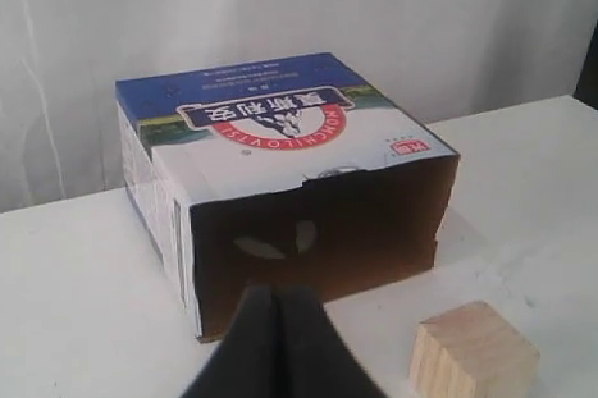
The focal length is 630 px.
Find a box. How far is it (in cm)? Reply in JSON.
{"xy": [275, 172], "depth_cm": 48.3}
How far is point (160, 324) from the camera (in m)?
0.528
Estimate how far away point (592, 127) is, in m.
0.881
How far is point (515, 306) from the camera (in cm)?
56.8
